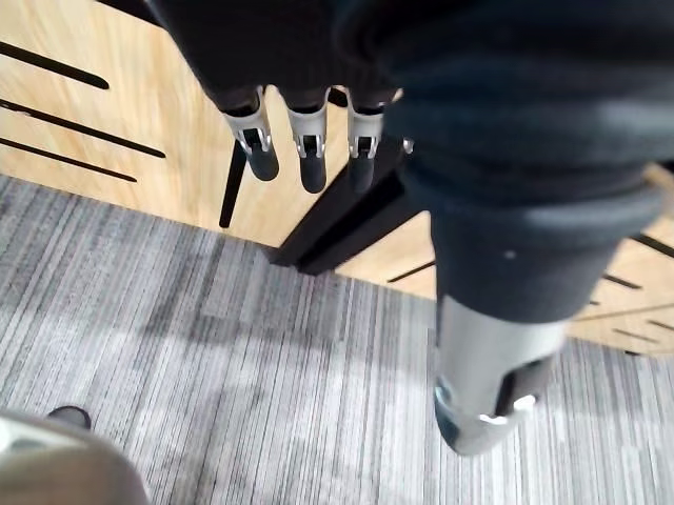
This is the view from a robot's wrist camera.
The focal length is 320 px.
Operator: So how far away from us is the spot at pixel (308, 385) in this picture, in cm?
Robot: 69 centimeters
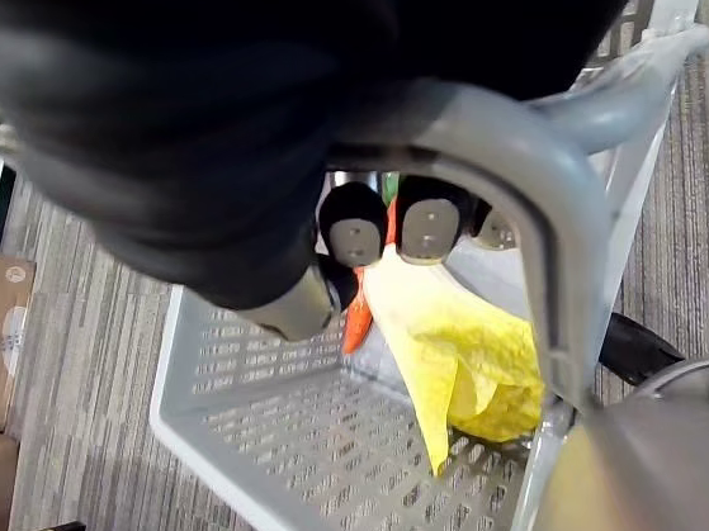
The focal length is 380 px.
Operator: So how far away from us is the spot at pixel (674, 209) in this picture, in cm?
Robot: 48 centimeters
